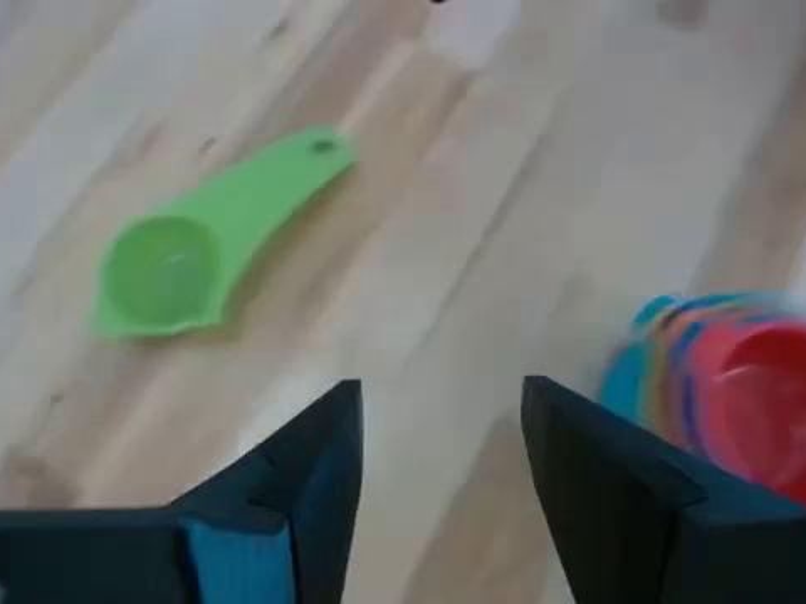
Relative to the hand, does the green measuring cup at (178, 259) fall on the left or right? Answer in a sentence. To line up with the green measuring cup, the gripper must shift left.
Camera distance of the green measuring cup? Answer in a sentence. The distance from the camera to the green measuring cup is 23.3 centimeters.
